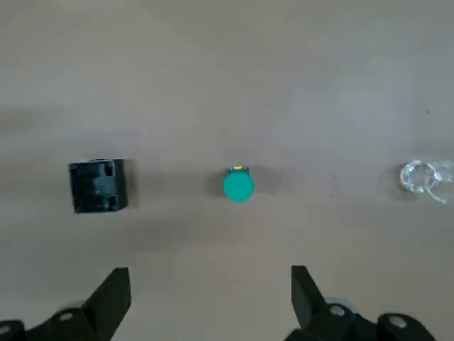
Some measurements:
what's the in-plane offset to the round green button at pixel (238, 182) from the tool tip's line You'd go 2.1 cm right and 1.9 cm up.
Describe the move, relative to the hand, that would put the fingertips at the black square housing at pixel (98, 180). Estimate: 18.4 cm left, 1.2 cm up and 25.0 cm forward.
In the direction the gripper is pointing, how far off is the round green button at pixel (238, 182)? Close to 18.7 cm.
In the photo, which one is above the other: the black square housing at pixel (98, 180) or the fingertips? The black square housing at pixel (98, 180) appears above the fingertips in the photo.
